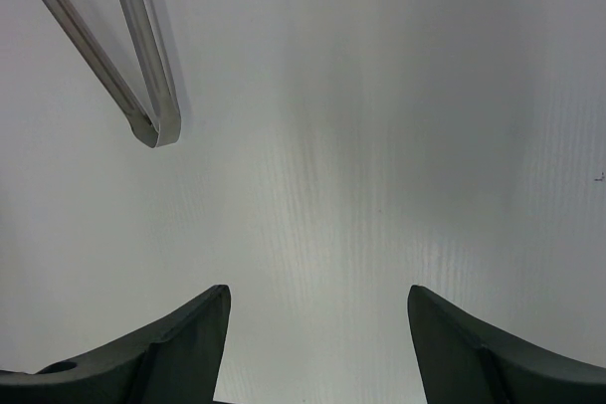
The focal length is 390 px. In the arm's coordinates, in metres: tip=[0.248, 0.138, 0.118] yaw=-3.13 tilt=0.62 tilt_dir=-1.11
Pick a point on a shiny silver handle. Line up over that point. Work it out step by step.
Shiny silver handle: pixel (162, 133)
Where the gripper would land: (369, 222)
Offset right in the picture ≈ -0.131 m
Offset up in the picture ≈ 0.055 m
Picture right, in the arm's axes = (cos(yaw), sin(yaw)) = (cos(-3.13), sin(-3.13)) = (-1.000, -0.012)
Picture up, in the arm's axes = (-sin(yaw), cos(yaw)) = (0.012, -1.000)
Move = offset right * picture right + offset up * picture up = -0.131 * (-1.000, -0.012) + 0.055 * (0.012, -1.000) = (0.132, -0.053) m
Goal = tip + move = (0.248, 0.138) + (0.132, -0.053) = (0.380, 0.085) m
Distance to move = sqrt(0.132^2 + (-0.053)^2) = 0.142 m
Lined up already (within 0.02 m)? 0.142 >= 0.02, so no
